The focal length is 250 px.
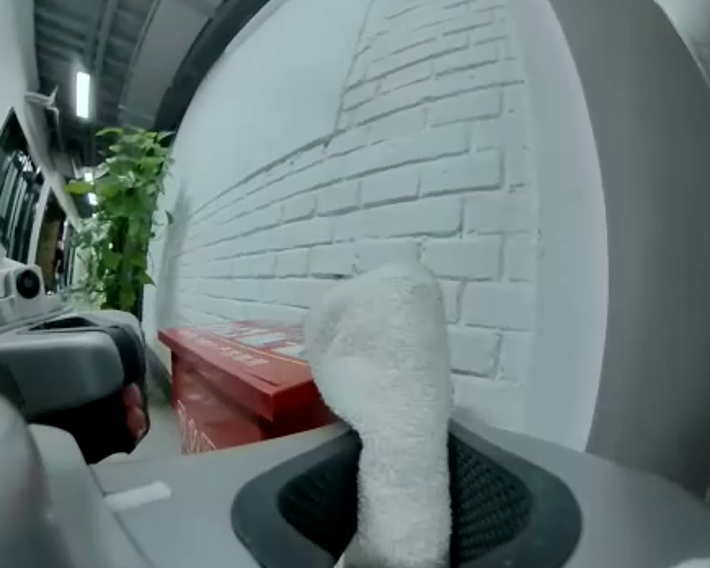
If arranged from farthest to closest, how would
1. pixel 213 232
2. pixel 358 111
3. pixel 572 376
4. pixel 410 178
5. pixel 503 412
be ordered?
pixel 213 232
pixel 358 111
pixel 410 178
pixel 503 412
pixel 572 376

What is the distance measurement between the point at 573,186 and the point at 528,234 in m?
0.08

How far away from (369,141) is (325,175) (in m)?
0.12

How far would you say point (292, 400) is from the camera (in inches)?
5.15

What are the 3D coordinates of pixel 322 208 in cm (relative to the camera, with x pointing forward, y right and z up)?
(50.2, -6.9, 15.3)

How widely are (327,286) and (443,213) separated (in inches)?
9.73

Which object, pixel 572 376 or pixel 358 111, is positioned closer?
pixel 572 376

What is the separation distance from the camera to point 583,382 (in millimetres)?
167

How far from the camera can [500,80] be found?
0.929 feet

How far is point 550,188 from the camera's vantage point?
220mm

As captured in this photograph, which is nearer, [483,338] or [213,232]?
[483,338]

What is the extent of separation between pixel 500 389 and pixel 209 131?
1.83m

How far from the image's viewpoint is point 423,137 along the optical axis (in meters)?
0.36

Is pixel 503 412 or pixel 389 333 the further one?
pixel 503 412

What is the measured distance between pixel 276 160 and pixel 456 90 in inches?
19.54

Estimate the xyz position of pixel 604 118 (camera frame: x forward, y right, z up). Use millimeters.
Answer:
(143, 240, 181)

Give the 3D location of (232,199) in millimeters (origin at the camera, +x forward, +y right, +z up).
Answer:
(830, -429, 288)

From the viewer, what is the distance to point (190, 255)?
3.690ft

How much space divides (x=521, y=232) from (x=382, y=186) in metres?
0.24

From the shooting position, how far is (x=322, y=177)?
0.52m

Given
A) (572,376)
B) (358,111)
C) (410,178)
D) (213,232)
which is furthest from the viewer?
(213,232)

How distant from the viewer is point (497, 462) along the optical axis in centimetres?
5.4

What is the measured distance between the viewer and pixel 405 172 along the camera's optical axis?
37.9 cm
